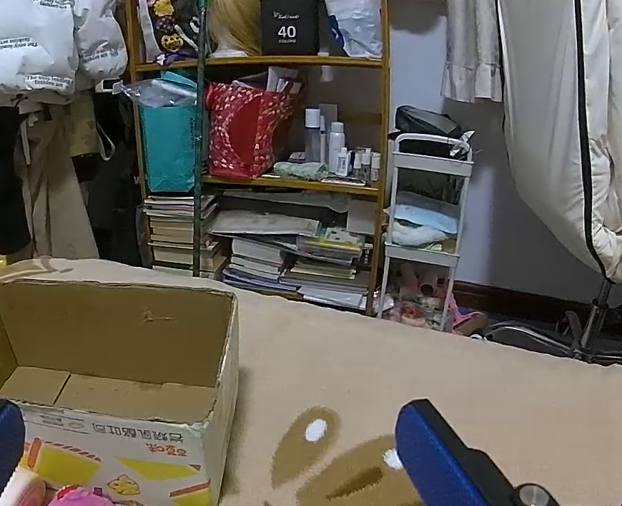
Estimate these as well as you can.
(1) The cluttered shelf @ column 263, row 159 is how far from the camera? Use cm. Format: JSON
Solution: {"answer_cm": 114.2}
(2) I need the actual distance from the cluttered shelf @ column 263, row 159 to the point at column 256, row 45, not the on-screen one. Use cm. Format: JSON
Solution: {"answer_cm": 31.1}
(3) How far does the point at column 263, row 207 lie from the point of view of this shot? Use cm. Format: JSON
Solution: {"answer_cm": 123.5}
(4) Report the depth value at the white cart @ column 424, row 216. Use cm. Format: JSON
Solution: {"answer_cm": 110.9}
